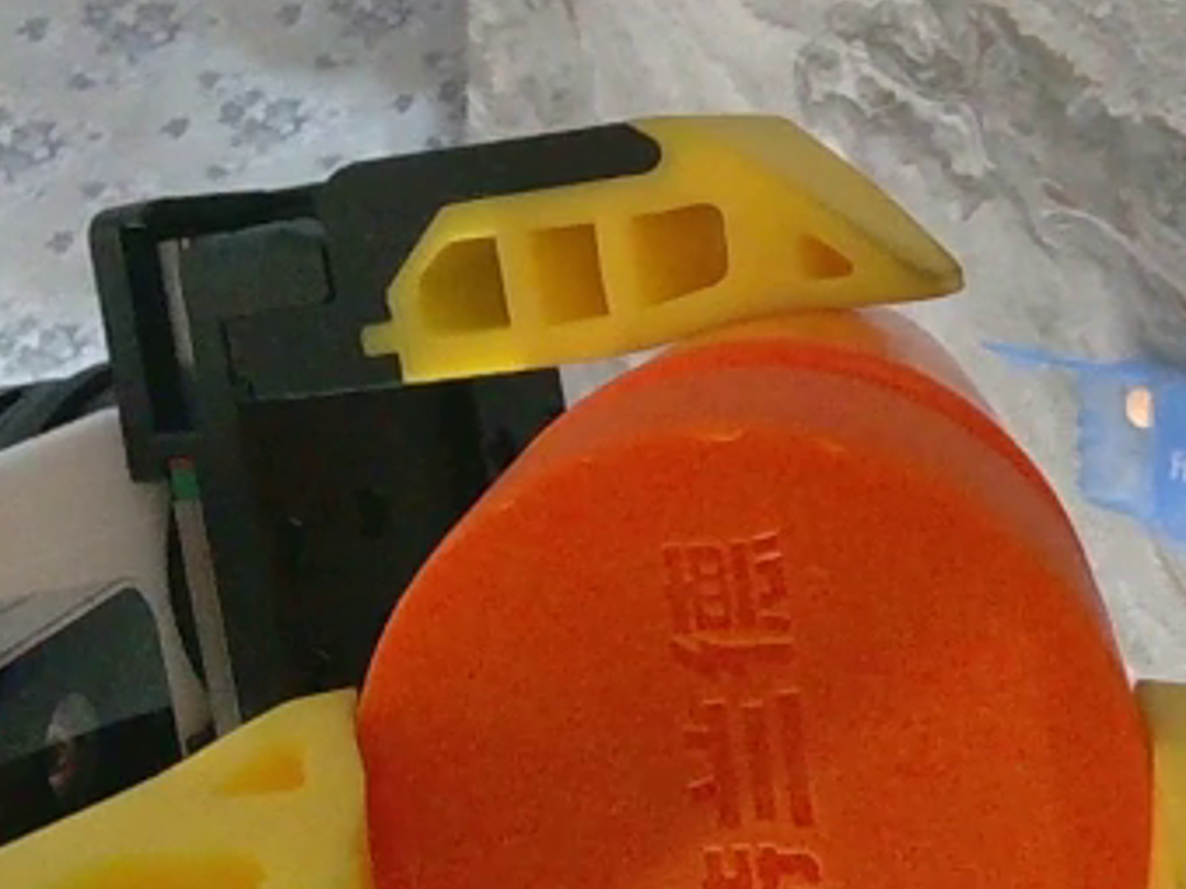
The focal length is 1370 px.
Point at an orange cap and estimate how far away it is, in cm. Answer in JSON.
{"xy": [753, 740], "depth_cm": 7.9}
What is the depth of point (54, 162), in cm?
71.9
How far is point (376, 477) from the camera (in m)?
0.17
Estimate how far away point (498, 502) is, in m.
0.08
